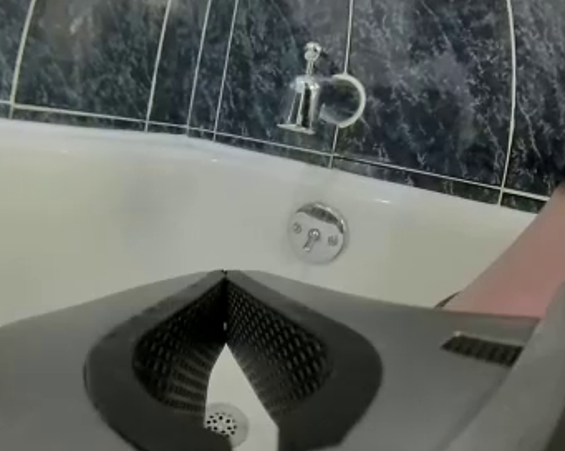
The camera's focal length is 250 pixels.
the spot at pixel (126, 5) z distance from camera:
23.8 cm
distance between the spot at pixel (423, 65) and the spot at pixel (378, 90):
6.9 cm
the spot at pixel (95, 85) distance to camera:
26.3 cm
depth to the spot at pixel (423, 65):
28.0 cm
